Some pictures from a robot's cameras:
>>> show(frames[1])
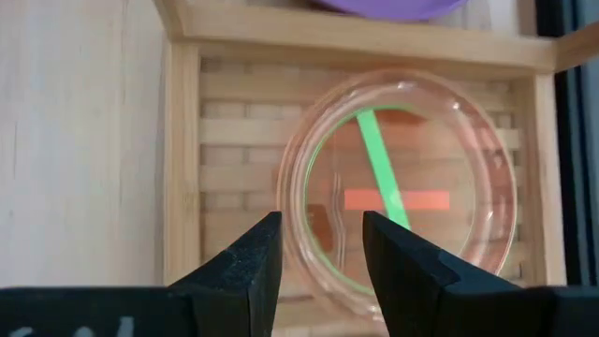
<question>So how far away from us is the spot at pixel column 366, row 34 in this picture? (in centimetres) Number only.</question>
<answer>17.1</answer>
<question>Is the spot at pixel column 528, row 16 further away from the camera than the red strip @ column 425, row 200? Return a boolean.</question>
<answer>True</answer>
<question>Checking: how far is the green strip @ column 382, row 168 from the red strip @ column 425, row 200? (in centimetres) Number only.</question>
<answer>3.6</answer>
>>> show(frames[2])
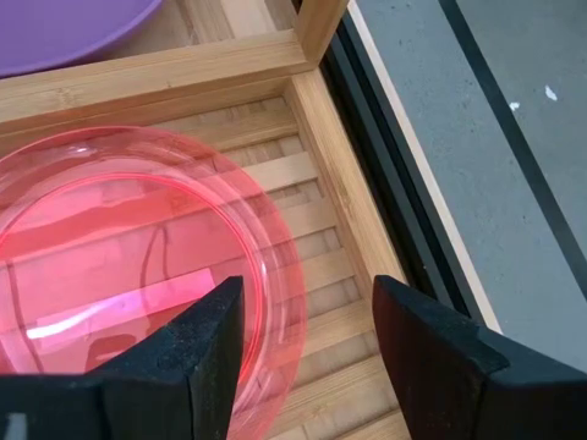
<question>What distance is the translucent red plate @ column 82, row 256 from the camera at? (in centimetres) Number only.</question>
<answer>17.0</answer>
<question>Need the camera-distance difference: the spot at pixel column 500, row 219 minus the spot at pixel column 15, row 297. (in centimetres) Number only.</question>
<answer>108.0</answer>
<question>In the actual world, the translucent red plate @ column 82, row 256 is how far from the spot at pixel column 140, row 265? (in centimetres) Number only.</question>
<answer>2.5</answer>
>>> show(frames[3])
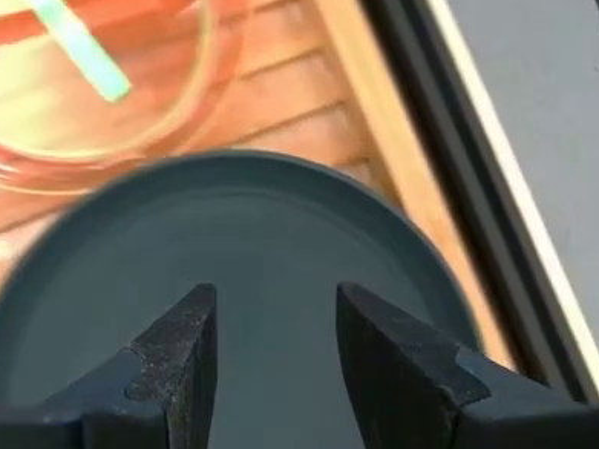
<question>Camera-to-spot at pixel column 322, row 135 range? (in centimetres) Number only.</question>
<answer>22.9</answer>
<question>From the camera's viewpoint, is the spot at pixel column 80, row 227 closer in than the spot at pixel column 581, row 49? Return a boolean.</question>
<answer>True</answer>
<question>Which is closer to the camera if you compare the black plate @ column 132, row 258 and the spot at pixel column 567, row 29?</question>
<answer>black plate @ column 132, row 258</answer>
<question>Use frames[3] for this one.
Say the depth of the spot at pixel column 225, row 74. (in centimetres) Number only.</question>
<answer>21.9</answer>
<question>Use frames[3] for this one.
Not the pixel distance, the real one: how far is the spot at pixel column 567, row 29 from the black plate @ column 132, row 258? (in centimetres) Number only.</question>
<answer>130.6</answer>
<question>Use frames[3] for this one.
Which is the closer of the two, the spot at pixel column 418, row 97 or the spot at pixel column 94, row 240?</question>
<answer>spot at pixel column 94, row 240</answer>
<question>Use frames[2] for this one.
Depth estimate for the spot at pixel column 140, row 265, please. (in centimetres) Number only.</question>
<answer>17.5</answer>
